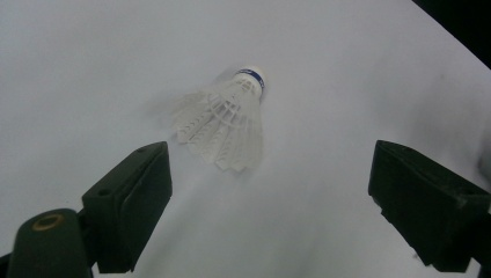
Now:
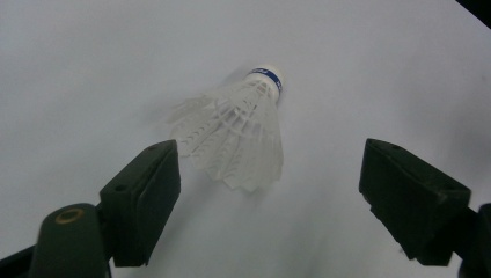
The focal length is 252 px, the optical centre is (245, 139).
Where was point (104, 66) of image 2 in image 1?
[113, 67]
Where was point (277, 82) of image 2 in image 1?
[260, 81]
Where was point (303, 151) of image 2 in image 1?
[284, 139]
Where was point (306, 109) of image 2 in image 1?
[286, 103]
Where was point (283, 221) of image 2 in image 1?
[266, 197]
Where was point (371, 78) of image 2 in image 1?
[343, 76]
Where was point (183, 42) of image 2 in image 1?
[179, 46]
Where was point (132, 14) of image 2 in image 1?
[135, 22]
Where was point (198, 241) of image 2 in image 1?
[195, 212]
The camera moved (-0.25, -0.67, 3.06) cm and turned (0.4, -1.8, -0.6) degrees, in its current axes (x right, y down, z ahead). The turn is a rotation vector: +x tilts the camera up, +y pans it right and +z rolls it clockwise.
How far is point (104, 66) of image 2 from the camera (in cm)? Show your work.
In image 1: (113, 67)
Lens distortion: small
Without the rotation = (113, 67) rotated by (-0.4, 1.8, 0.6) degrees = (124, 69)
Disparity in x = 124 - 104 = 20 px
Pixels from centre = 124 - 245 = -121 px
Depth = (focal length * move right - pixels from centre * move ahead) / disparity = (252 * (-0.25) - (-121) * 3.06) / 20 = (-63 - (-370.26)) / 20 = 307.26 / 20 = 15.4 cm
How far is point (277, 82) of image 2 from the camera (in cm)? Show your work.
In image 1: (260, 81)
Lens distortion: small
Without the rotation = (260, 81) rotated by (-0.4, 1.8, 0.6) degrees = (269, 83)
Disparity in x = 269 - 277 = -8 px, too small to triangulate
Estimated depth ≈ 15.8 cm
